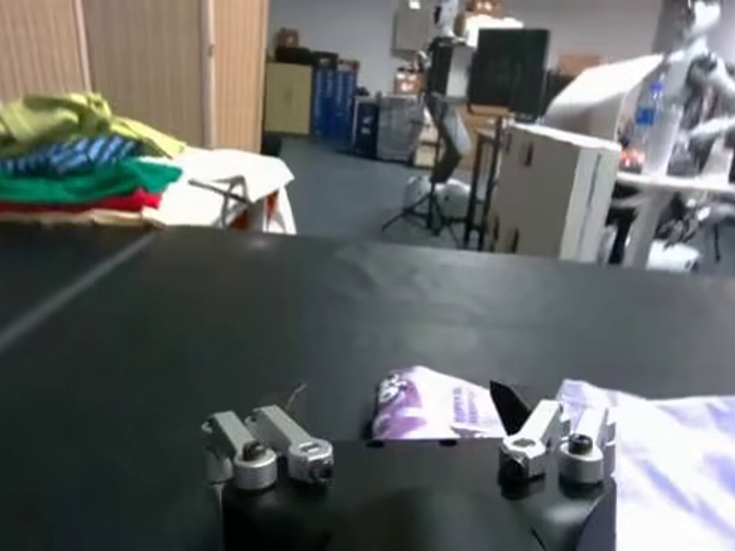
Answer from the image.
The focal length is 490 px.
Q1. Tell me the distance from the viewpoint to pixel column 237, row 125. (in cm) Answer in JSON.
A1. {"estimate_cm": 228.1}

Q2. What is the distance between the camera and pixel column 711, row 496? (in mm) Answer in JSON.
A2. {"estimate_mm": 219}

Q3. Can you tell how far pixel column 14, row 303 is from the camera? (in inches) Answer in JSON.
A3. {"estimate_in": 16.1}

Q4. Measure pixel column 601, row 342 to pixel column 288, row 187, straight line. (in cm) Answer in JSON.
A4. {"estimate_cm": 414.9}

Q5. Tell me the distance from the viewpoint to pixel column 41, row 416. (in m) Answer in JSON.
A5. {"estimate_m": 0.286}

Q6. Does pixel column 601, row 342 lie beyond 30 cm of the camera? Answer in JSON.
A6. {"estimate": true}

